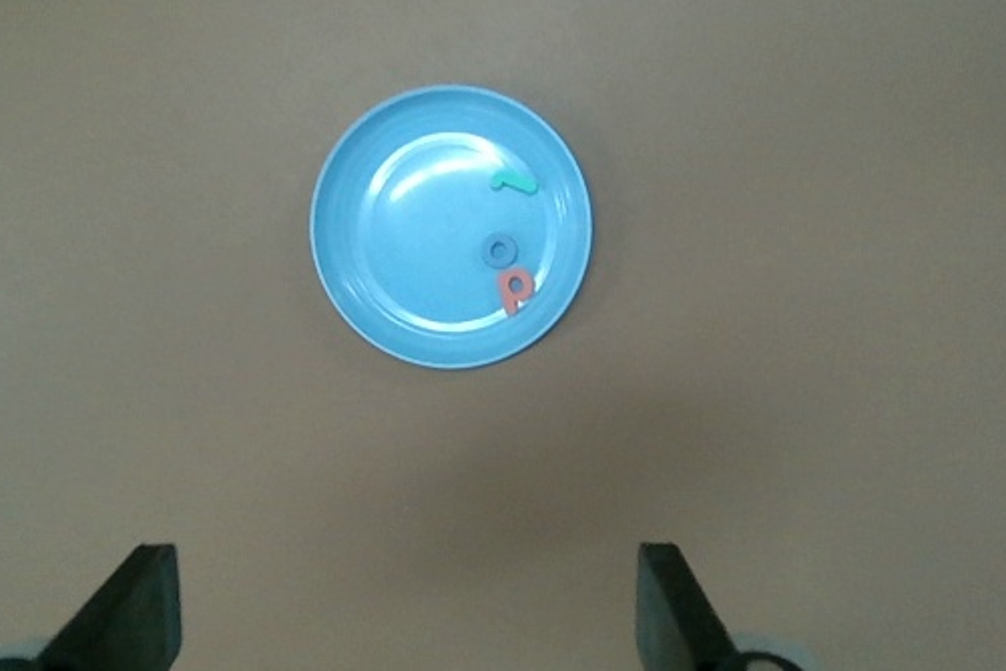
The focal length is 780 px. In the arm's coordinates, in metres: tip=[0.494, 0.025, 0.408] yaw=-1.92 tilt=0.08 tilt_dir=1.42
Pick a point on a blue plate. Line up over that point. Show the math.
Blue plate: at (450, 211)
Going straight down, the gripper lands at: (490, 293)
Gap right in the image ≈ -0.028 m
Gap up in the image ≈ 0.059 m
Image right, in the arm's axes = (cos(yaw), sin(yaw)) = (cos(-1.92), sin(-1.92)) = (-0.342, -0.940)
Image up, in the arm's axes = (-sin(yaw), cos(yaw)) = (0.940, -0.342)
Move = gap right × image right + gap up × image up = -0.028 × (-0.342, -0.940) + 0.059 × (0.940, -0.342) = (0.065, 0.006) m
New position = tip + move = (0.494, 0.025) + (0.065, 0.006) = (0.559, 0.031) m
Length of the move = √(0.065² + 0.006²) = 0.065 m
Already lined up (within 0.02 m)? 0.065 ≥ 0.02, so no
